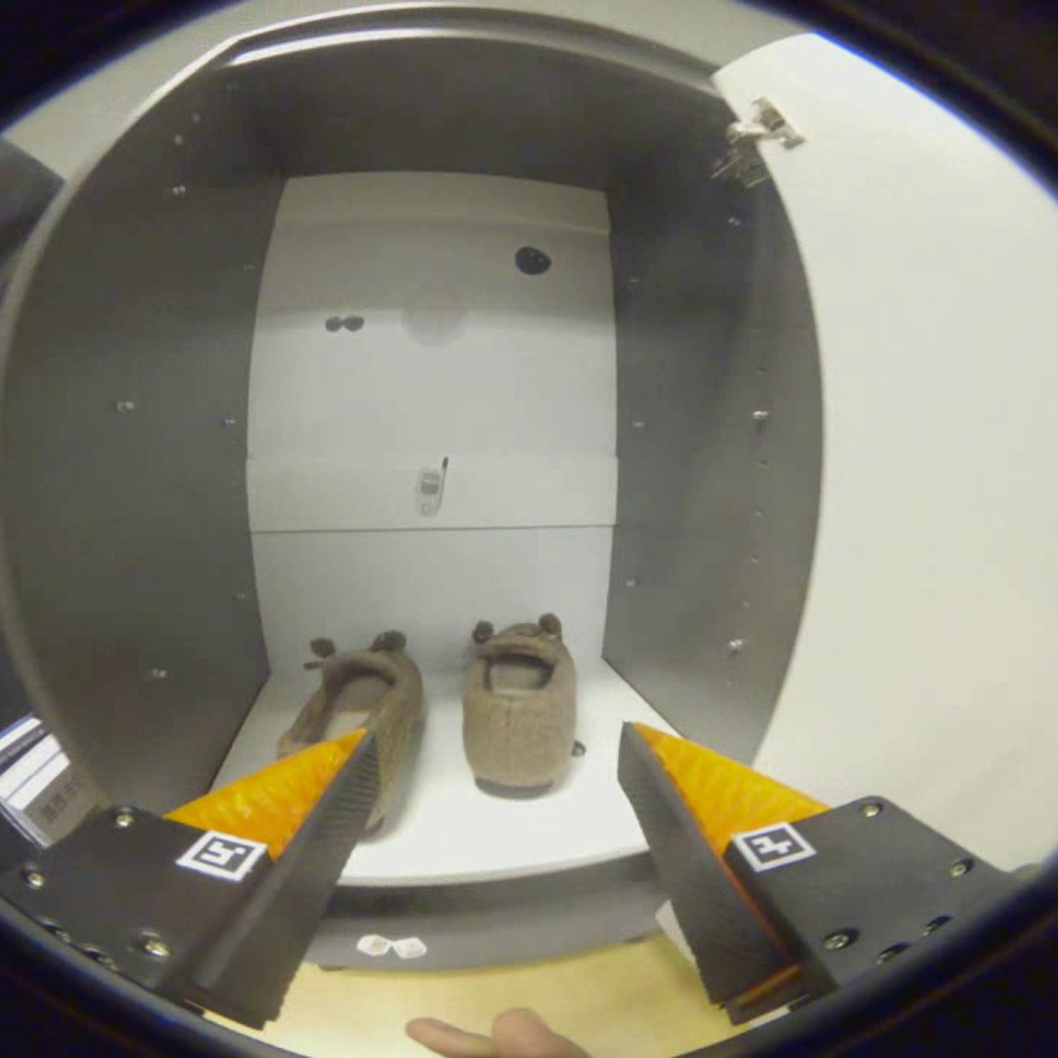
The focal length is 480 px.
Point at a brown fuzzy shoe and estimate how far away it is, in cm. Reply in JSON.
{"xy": [520, 678], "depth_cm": 34.3}
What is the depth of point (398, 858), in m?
0.206
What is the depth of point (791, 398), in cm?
21.1
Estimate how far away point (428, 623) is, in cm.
43.6
